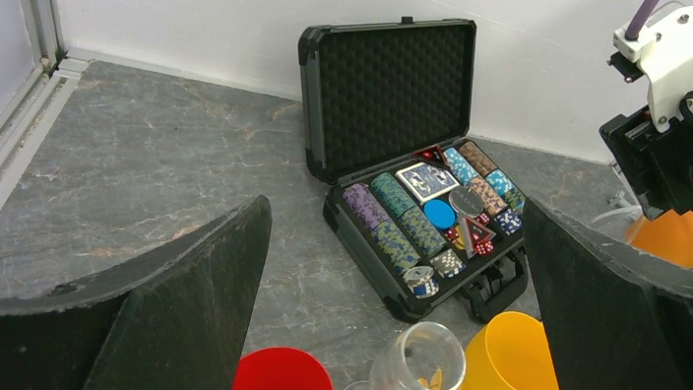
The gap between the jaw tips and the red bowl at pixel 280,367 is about 25 cm.
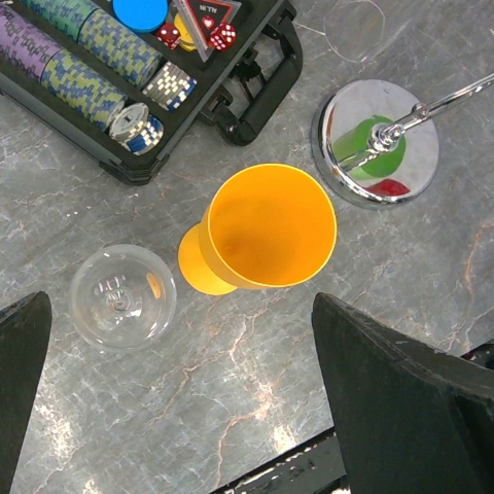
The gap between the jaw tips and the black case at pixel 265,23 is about 37 cm.
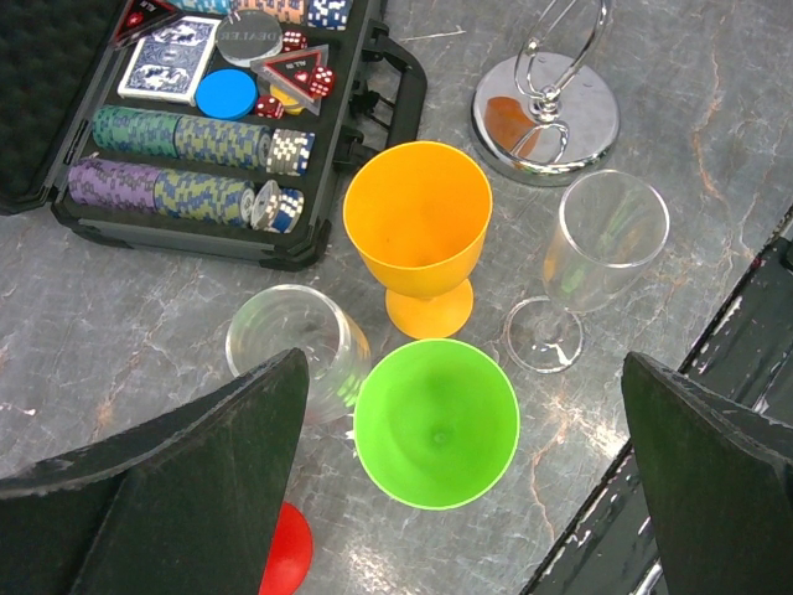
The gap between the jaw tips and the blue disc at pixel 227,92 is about 41 cm.
